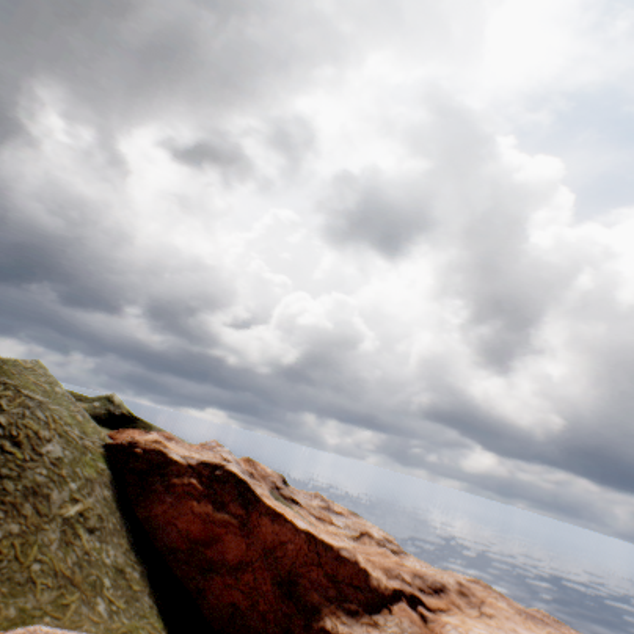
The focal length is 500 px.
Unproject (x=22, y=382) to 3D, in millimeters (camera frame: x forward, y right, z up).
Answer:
(38575, -22016, -4605)

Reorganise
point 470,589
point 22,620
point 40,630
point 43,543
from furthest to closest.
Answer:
point 470,589
point 43,543
point 22,620
point 40,630

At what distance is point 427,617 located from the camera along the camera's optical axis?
43.5m

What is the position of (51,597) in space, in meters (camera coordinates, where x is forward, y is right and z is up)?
(26.68, -13.11, -13.56)

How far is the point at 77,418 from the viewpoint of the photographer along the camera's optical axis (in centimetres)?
3939

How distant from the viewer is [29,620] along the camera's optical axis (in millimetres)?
24884

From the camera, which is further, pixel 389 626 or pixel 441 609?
pixel 441 609

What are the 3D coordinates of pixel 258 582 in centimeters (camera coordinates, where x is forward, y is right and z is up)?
(3629, -395, -1761)

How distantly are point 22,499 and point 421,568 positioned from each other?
4012 cm

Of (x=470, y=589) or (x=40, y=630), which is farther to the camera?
(x=470, y=589)

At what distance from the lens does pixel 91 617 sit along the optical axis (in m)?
27.5

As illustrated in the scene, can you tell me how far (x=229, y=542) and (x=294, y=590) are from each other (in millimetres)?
5735

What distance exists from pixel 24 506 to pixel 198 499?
12.3 m

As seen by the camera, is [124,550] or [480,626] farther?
[480,626]

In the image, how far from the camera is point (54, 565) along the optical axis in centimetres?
2822

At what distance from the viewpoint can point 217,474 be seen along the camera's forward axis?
3987 centimetres

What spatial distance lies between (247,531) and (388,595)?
13390 mm

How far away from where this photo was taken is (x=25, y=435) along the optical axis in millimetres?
33472

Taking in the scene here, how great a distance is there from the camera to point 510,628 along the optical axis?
47.6 metres

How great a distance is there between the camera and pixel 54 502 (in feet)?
103

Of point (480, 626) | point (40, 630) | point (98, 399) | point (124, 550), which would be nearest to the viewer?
point (40, 630)

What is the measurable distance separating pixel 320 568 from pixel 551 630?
1070 inches

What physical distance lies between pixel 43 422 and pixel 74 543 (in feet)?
28.3
